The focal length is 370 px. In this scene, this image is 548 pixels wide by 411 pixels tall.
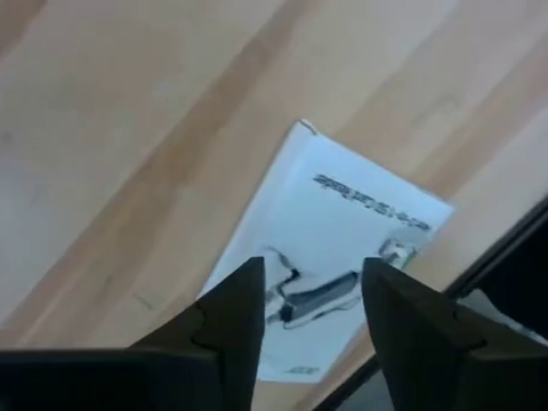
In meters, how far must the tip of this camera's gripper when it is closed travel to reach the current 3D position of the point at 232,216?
0.070

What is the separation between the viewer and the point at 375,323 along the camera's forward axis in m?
0.093

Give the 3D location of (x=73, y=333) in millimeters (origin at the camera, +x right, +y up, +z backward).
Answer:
(-88, -57, -163)

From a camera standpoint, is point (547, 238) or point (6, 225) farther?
point (547, 238)

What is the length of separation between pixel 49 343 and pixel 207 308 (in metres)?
0.128

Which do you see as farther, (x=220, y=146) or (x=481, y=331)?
(x=220, y=146)

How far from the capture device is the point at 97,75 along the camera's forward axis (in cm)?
12.4

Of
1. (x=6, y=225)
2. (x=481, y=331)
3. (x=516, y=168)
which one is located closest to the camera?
(x=481, y=331)

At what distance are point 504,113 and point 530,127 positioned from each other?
0.020 meters

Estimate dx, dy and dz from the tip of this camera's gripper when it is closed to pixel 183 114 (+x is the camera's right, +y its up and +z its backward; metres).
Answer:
(-0.047, 0.055, -0.032)

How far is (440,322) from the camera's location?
0.066m

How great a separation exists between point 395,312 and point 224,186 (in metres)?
0.099

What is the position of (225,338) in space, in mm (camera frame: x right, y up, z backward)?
(-8, -22, -61)

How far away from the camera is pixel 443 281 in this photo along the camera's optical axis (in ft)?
0.744

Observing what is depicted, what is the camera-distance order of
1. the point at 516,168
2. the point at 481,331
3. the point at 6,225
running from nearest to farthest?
1. the point at 481,331
2. the point at 6,225
3. the point at 516,168

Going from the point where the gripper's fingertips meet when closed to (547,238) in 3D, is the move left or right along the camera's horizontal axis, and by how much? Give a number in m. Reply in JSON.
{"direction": "right", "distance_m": 0.154}

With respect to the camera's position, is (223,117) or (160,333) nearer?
(160,333)

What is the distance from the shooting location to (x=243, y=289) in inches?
3.24

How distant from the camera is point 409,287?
0.083 metres

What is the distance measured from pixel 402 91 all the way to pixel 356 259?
8.7 centimetres

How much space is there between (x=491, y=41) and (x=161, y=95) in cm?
15.4

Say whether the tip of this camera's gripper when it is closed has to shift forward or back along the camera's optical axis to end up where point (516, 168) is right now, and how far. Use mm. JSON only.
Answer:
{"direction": "forward", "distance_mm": 99}

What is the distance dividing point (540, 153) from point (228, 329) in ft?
0.732

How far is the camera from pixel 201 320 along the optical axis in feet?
0.221

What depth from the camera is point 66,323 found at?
0.524ft

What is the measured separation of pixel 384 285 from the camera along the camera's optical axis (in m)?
0.086

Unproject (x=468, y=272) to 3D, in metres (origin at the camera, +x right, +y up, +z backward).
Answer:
(0.118, -0.041, -0.220)
